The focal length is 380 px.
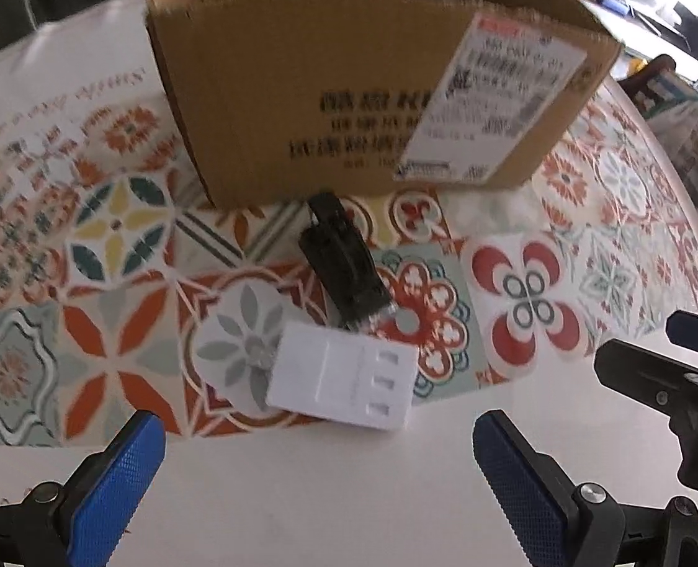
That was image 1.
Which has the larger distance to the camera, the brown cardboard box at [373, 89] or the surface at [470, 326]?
the surface at [470, 326]
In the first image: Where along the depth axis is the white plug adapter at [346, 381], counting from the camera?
approximately 192 millimetres
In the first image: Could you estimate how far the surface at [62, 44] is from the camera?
approximately 323 millimetres
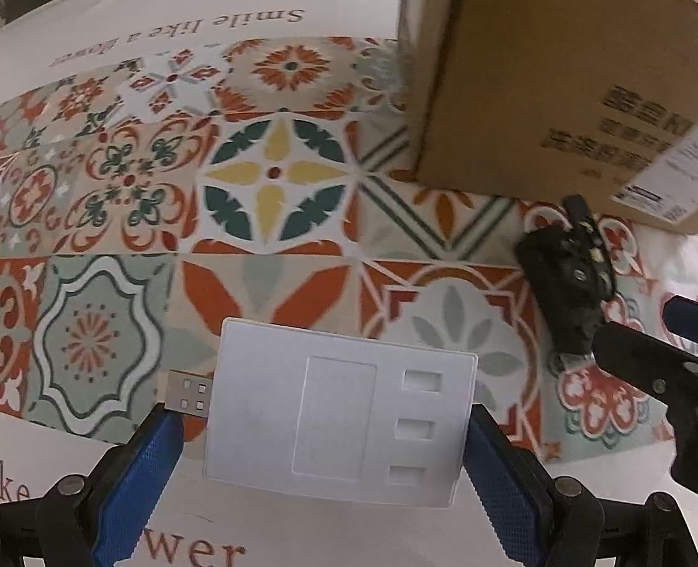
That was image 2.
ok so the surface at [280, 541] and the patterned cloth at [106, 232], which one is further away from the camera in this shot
the patterned cloth at [106, 232]
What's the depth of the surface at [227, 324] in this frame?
approximately 101 millimetres
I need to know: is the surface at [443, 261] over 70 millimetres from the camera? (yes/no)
yes
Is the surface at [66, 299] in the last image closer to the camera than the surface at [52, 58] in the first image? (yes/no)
yes
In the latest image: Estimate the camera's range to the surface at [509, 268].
approximately 183 millimetres
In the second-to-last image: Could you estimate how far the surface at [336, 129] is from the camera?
approximately 185 millimetres
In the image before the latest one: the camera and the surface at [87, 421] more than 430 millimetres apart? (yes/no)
no
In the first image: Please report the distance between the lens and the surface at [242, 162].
approximately 197 millimetres
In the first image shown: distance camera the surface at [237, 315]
approximately 216 millimetres
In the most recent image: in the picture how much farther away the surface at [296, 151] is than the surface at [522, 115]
approximately 69 millimetres
